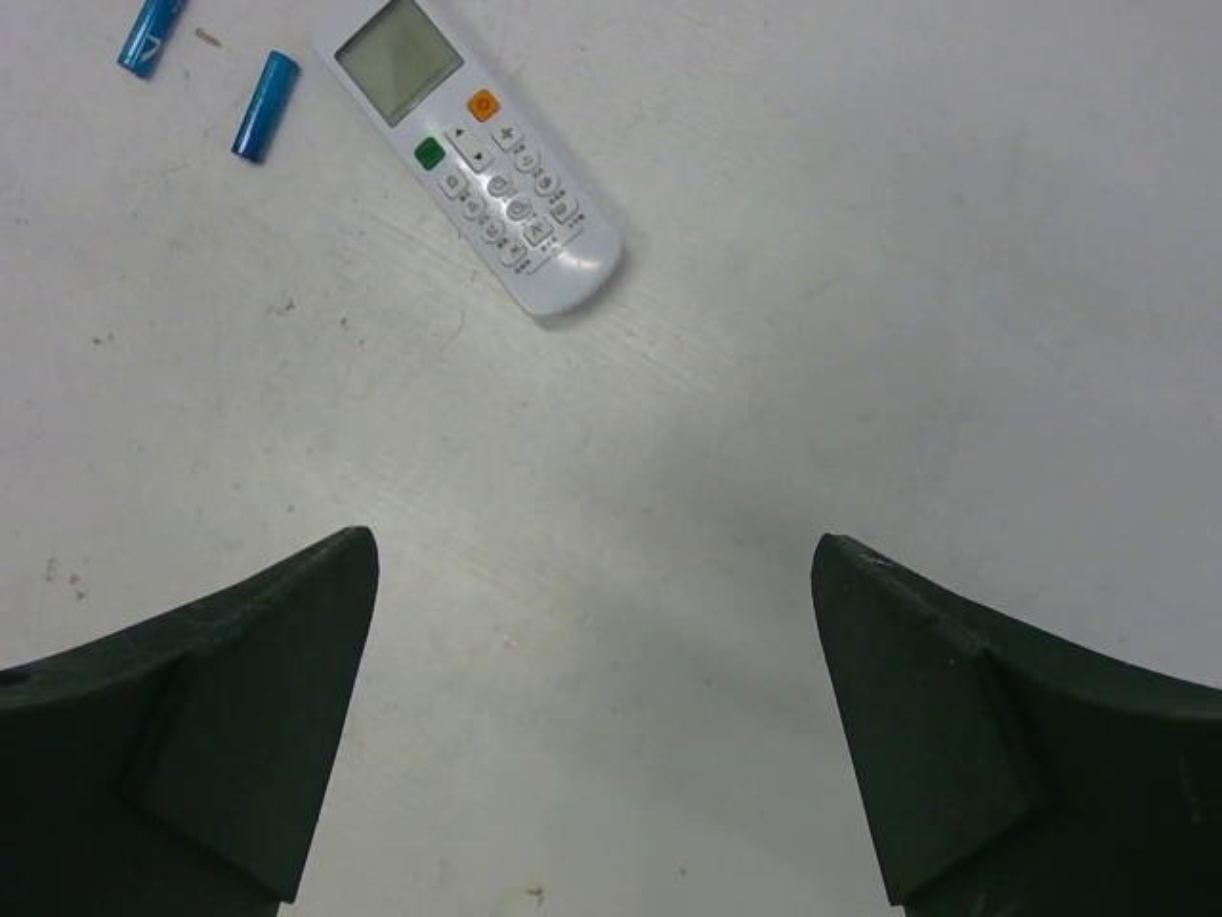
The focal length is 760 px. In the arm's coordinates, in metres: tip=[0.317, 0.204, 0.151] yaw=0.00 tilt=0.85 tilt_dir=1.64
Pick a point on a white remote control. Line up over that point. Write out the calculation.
White remote control: at (485, 163)
Going straight down, the gripper lands at: (626, 494)
Offset right in the picture ≈ -0.053 m
Offset up in the picture ≈ 0.126 m
Picture right, in the arm's axes = (cos(yaw), sin(yaw)) = (cos(0.00), sin(0.00)) = (1.000, 0.000)
Picture up, in the arm's axes = (-sin(yaw), cos(yaw)) = (0.000, 1.000)
Move = offset right × picture right + offset up × picture up = -0.053 × (1.000, 0.000) + 0.126 × (0.000, 1.000) = (-0.053, 0.126) m
Target = tip + move = (0.317, 0.204) + (-0.053, 0.126) = (0.264, 0.330) m
Distance to move = √((-0.053)² + 0.126²) = 0.137 m
Lined up before moving (within 0.02 m)? 0.137 ≥ 0.02, so no
